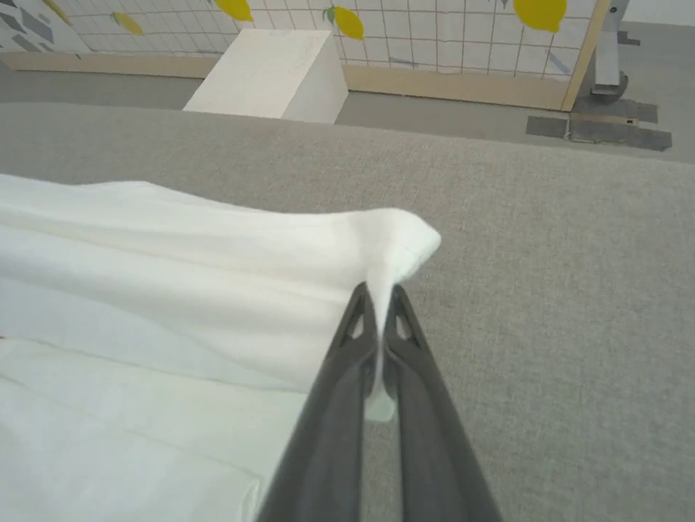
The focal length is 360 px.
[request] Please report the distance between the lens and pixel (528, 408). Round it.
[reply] 14 centimeters
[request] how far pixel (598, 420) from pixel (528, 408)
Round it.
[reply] 3 centimeters
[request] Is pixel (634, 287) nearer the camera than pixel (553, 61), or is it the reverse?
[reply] Pixel (634, 287)
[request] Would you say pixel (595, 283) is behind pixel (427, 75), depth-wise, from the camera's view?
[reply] No
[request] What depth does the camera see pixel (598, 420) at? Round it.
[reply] 14 centimeters
